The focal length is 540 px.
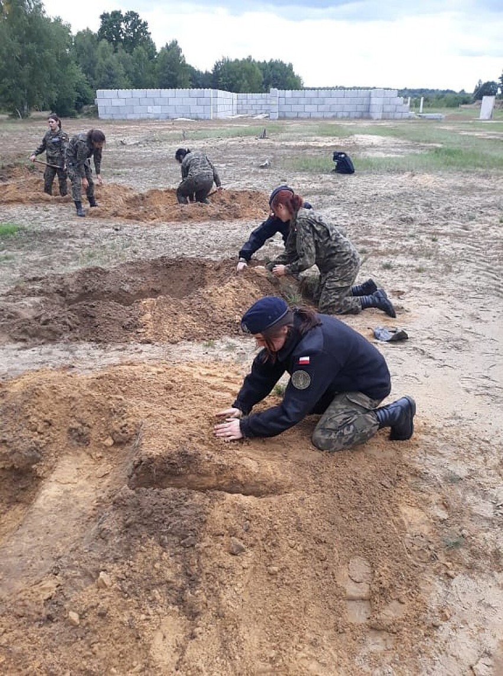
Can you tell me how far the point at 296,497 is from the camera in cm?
279

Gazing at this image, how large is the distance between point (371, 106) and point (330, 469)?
46974 mm

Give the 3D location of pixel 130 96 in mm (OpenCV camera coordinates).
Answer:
(-8824, -17649, 39781)

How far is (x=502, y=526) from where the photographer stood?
9.21 feet

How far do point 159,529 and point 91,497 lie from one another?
0.57m

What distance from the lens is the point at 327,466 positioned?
3.05 metres

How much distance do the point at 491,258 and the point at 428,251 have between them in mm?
811

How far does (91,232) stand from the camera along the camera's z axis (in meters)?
8.36

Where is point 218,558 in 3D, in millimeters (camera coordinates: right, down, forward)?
(-150, 987, 2439)

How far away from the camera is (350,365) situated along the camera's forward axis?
10.1 ft

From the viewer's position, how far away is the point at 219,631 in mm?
2215

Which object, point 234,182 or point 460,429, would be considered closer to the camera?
point 460,429

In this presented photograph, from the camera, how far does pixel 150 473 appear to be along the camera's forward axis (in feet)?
9.38

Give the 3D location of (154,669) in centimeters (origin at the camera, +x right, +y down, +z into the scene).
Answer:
(-37, 126, 207)

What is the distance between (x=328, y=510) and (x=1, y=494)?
6.27ft

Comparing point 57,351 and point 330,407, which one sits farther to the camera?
point 57,351

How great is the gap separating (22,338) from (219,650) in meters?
3.47

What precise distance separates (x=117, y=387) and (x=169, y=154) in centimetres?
1626

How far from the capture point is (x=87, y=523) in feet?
8.79

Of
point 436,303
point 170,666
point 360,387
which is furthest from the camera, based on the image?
point 436,303

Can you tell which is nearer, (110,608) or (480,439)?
(110,608)

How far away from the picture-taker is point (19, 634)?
6.98 ft

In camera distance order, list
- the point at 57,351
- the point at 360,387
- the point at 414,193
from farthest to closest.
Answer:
the point at 414,193, the point at 57,351, the point at 360,387
